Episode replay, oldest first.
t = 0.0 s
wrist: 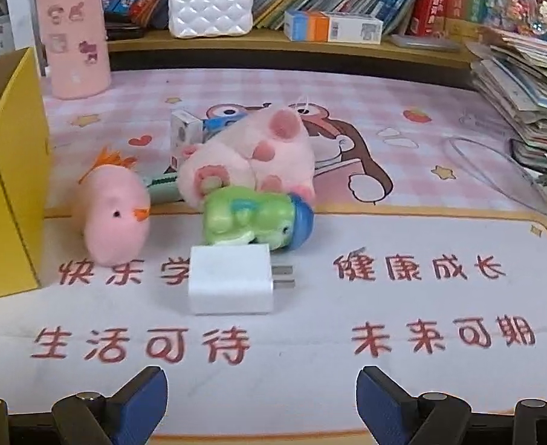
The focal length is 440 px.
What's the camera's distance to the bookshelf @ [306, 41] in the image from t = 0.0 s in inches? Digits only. 25.3
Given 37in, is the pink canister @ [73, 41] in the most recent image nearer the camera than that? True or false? true
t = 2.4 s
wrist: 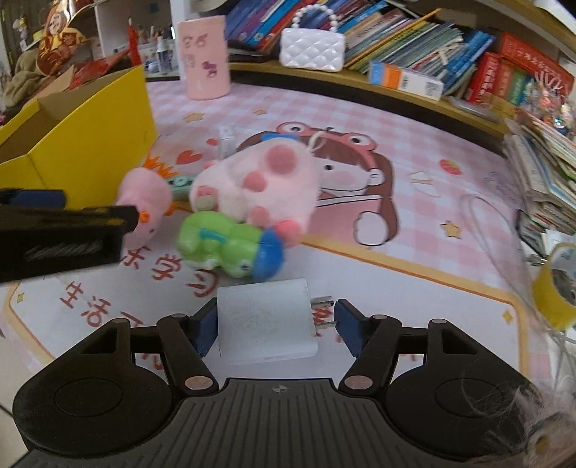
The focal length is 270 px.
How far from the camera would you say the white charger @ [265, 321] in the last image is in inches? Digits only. 4.7
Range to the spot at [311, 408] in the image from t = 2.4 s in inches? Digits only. 1.9
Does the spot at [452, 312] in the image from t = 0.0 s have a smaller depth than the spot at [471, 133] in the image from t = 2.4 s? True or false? true
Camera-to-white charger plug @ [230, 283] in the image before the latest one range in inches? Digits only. 10.3
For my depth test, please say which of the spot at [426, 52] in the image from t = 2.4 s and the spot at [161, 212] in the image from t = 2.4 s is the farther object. spot at [426, 52] in the image from t = 2.4 s
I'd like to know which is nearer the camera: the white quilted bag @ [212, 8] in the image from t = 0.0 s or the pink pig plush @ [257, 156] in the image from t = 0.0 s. pink pig plush
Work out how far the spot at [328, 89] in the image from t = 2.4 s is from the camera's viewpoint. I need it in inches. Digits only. 19.3
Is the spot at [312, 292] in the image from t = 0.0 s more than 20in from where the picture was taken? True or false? false
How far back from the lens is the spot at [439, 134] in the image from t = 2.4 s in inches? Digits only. 16.1
